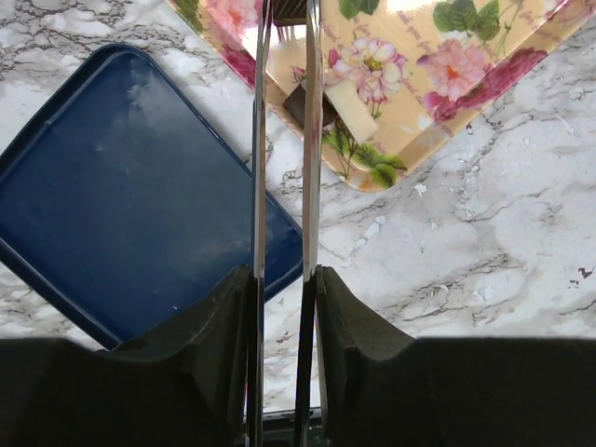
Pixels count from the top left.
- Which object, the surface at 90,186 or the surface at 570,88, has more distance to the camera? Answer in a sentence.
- Between the surface at 90,186 and the surface at 570,88, the object deeper in the scene is the surface at 90,186.
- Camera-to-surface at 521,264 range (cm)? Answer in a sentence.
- Looking through the camera, the surface at 521,264 is about 25.1 cm away.
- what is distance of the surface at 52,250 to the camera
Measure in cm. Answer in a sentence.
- The image puts the surface at 52,250 at a depth of 27.1 cm.
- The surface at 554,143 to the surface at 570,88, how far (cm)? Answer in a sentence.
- A string stretched from the surface at 554,143 to the surface at 570,88 would measure 3.1 cm.
